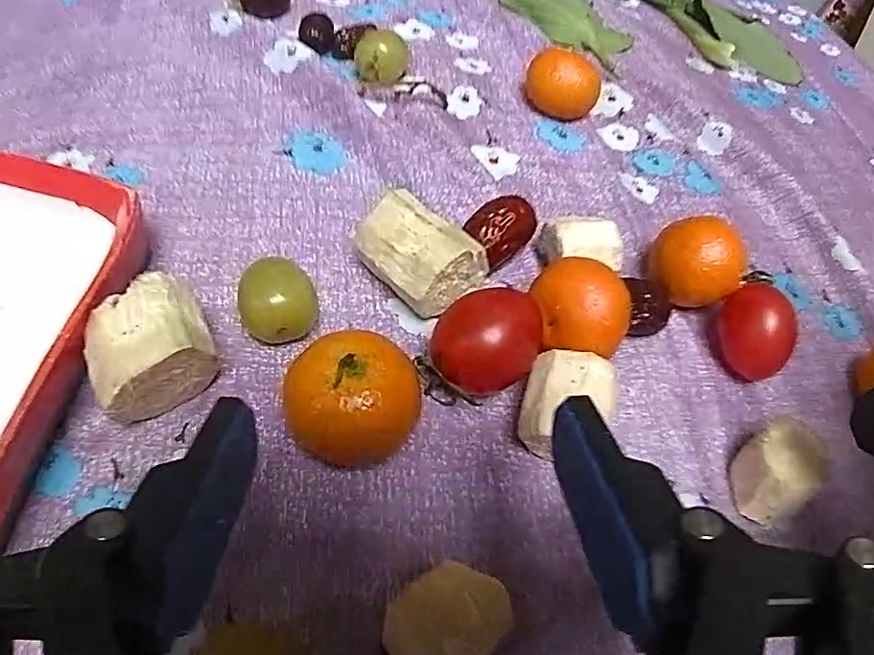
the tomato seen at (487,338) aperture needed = 3 cm
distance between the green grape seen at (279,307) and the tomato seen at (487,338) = 6 cm
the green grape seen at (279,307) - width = 2 cm
